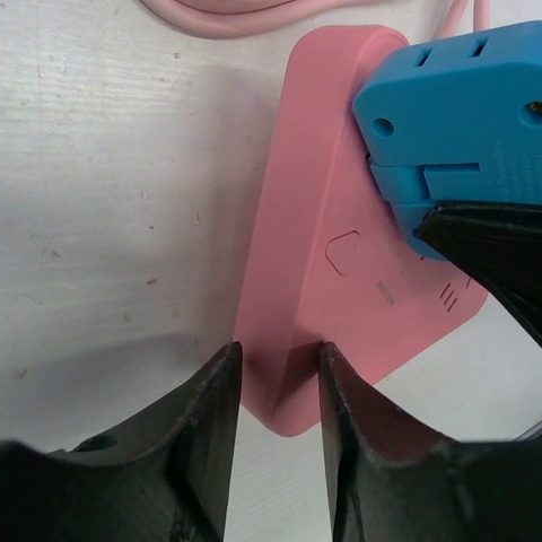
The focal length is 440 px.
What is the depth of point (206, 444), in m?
0.082
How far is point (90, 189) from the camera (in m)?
0.143
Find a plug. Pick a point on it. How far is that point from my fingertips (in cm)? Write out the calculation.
Where the fingertips would meet: pixel (281, 347), depth ≈ 14.8 cm
Plug: pixel (479, 107), depth ≈ 9.5 cm
Forward = object depth - fingertip depth = 9.5 - 14.8 = -5.3 cm
Right of the fingertips ≈ 4.6 cm
Down from the fingertips ≈ -6.1 cm
Straight-line distance = sqrt(forward^2 + right^2 + down^2) = sqrt((-5.3)^2 + 4.6^2 + (-6.1)^2) = 9.3 cm
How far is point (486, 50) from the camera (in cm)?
9.0
